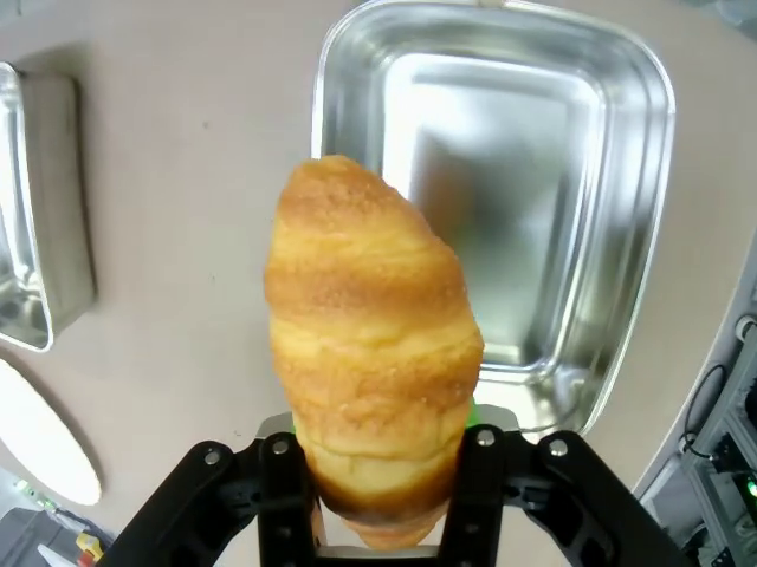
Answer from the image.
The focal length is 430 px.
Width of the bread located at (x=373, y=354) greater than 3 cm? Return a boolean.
true
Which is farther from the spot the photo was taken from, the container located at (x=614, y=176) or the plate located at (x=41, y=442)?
the plate
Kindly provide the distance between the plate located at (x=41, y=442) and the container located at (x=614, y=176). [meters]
about 0.562 m
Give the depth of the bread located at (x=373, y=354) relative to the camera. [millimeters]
about 90 mm
